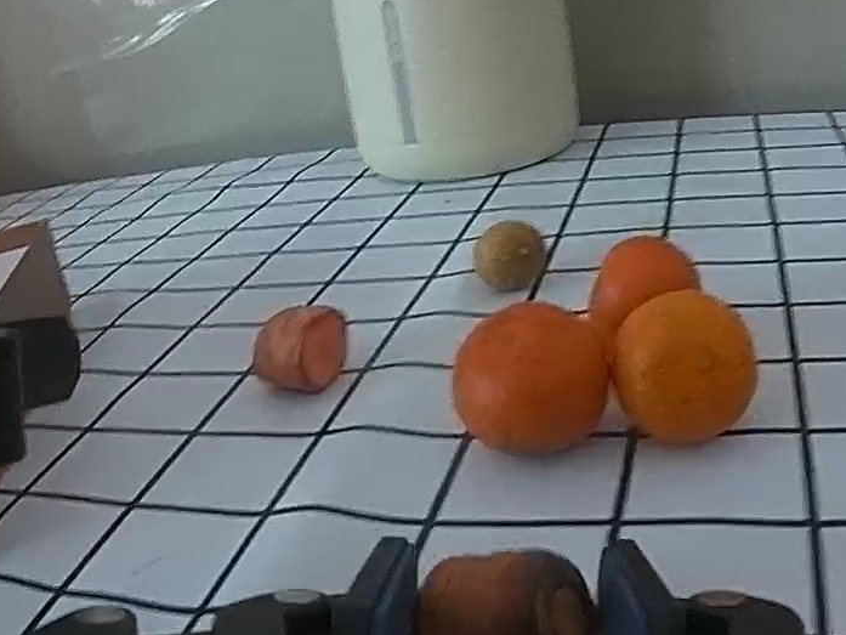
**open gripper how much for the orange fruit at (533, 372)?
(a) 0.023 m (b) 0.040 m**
(b) 0.040 m

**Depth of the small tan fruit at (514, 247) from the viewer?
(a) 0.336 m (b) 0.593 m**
(a) 0.336 m

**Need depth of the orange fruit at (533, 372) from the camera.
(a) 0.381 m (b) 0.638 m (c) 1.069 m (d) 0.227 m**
(d) 0.227 m

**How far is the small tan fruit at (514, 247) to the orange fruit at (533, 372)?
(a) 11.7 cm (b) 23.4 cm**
(a) 11.7 cm

